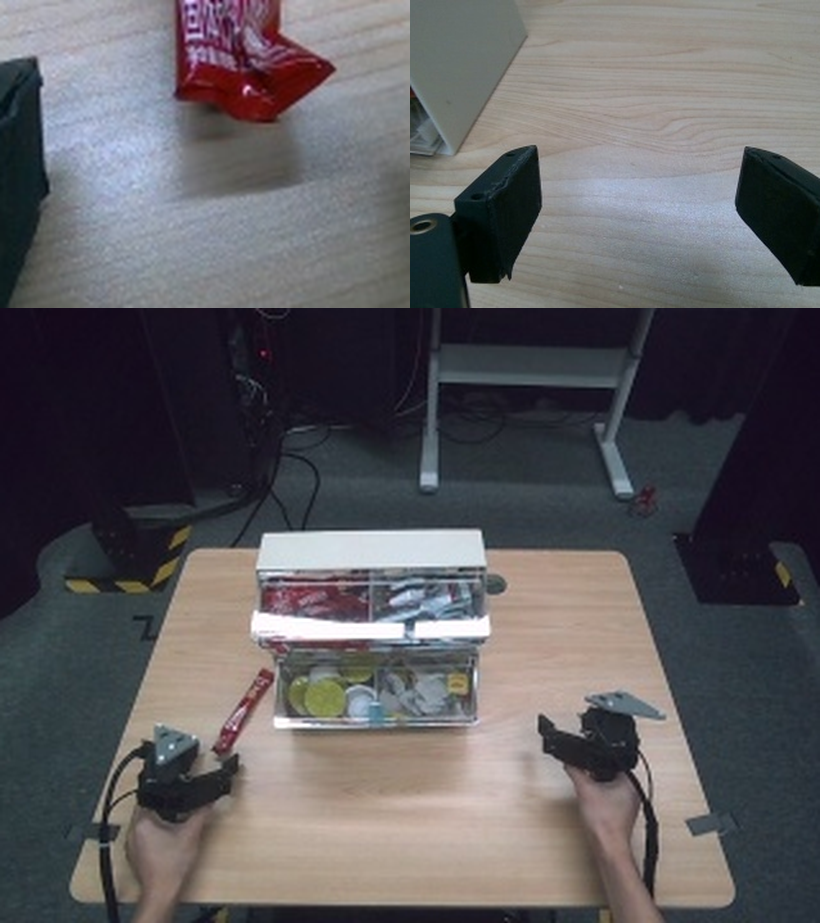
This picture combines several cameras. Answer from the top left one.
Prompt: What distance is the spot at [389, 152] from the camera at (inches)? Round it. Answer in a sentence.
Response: The estimated depth of the spot at [389, 152] from the camera is 5 inches.

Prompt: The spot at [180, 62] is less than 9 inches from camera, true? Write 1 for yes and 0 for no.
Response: 1

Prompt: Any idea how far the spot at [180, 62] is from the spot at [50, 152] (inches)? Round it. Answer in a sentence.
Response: The vector from the spot at [180, 62] to the spot at [50, 152] has a length of 1 inch.

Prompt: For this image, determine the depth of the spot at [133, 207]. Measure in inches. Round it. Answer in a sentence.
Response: From where the picture was taken, the spot at [133, 207] is about 4 inches away.

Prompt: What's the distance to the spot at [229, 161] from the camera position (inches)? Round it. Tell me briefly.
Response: The spot at [229, 161] sits 4 inches from the camera.

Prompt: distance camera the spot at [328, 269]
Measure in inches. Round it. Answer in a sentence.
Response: Measured from the camera, the spot at [328, 269] is 4 inches away.

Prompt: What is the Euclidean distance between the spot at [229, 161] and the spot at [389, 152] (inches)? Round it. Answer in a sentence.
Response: The distance separating the spot at [229, 161] and the spot at [389, 152] is roughly 1 inch.

